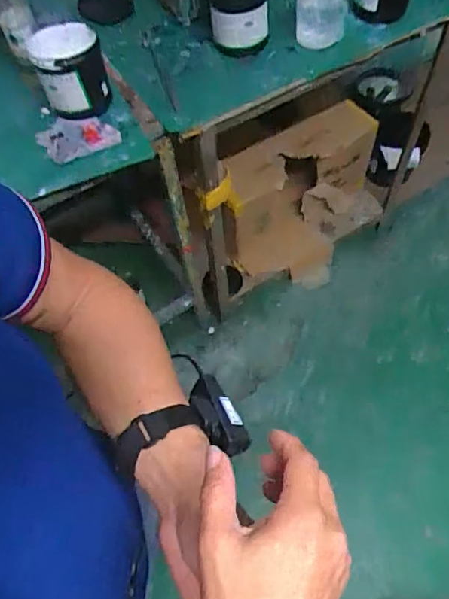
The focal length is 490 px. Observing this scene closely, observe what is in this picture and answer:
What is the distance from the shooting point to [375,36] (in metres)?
1.074

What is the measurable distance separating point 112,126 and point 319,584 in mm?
859

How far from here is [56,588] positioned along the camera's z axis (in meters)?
0.339

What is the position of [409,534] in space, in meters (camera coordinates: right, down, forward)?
(0.508, 0.648, 1.318)

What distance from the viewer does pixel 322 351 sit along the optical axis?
5.256 feet

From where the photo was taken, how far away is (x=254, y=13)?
0.977 meters

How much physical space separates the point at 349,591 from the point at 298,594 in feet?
3.807

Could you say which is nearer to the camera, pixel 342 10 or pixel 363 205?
pixel 342 10

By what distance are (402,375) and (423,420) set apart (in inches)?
6.10

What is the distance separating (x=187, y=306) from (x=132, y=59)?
69.3cm

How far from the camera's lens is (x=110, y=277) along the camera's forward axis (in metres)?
0.462

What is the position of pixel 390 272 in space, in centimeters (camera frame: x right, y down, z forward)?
(59.6, -9.8, 175.7)

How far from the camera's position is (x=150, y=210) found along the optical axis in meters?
1.666

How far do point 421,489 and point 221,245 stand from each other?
916 millimetres

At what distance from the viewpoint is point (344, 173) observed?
1.558m

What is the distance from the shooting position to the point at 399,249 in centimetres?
179.0

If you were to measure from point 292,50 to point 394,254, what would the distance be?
952 mm

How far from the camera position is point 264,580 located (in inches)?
10.02

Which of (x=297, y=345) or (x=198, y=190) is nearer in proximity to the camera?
(x=198, y=190)

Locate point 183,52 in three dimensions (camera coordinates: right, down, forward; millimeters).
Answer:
(-87, -528, 1078)

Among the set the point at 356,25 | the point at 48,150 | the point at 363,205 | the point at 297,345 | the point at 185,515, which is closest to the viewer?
the point at 185,515

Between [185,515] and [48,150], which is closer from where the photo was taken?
[185,515]

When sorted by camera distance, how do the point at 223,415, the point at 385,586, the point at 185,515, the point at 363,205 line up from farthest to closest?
the point at 363,205, the point at 385,586, the point at 223,415, the point at 185,515
